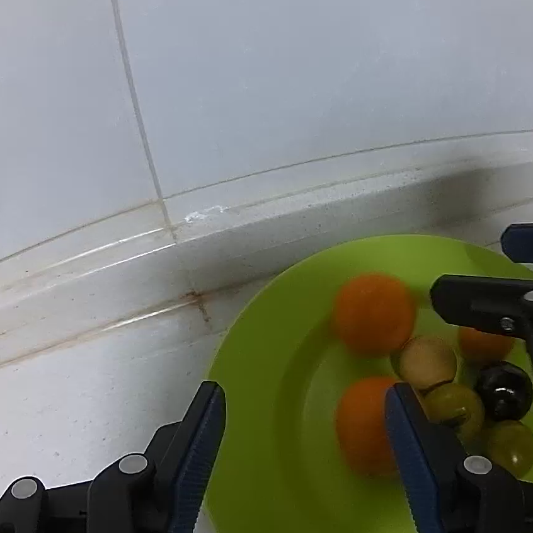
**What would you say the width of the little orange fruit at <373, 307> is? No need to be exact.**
Approximately 4cm.

